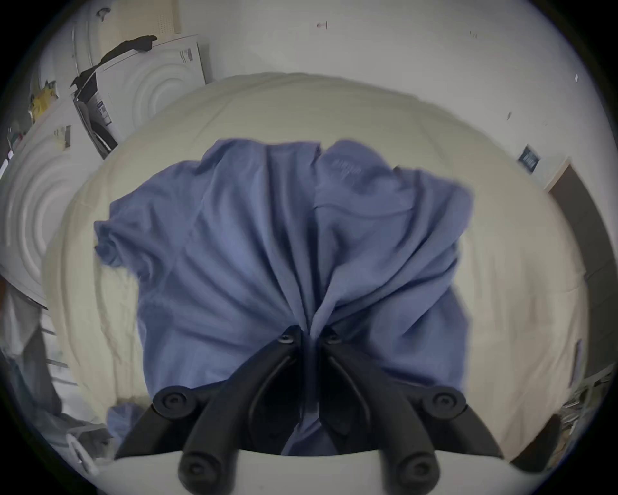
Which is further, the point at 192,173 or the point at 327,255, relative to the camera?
the point at 192,173

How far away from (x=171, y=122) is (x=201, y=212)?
16.40 inches

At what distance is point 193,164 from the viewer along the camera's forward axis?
19.3 centimetres

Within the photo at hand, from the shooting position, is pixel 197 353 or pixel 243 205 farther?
pixel 243 205

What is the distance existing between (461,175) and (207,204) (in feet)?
1.288

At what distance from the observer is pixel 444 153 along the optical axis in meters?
0.265

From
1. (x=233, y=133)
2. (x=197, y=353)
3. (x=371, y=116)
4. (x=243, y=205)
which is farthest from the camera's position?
(x=371, y=116)

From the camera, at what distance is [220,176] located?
175mm

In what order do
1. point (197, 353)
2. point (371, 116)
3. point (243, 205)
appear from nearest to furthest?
point (197, 353) → point (243, 205) → point (371, 116)

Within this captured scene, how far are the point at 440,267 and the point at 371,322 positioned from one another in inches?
3.25

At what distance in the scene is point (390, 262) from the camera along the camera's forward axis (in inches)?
5.04

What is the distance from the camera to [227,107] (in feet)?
1.069

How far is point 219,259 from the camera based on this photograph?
0.143 m

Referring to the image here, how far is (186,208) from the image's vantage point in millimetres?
168

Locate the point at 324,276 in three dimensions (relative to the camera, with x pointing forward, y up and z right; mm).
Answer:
(130, -21, 11)

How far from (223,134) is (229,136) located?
21 mm

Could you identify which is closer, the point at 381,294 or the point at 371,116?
the point at 381,294

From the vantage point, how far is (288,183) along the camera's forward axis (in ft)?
0.549

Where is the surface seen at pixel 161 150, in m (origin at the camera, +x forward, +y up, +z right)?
(0.249, 0.193, -0.291)

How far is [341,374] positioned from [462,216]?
0.183m

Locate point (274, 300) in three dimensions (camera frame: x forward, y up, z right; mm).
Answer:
(127, -38, -25)

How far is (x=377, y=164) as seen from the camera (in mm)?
177

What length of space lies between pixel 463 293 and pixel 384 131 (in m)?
0.294
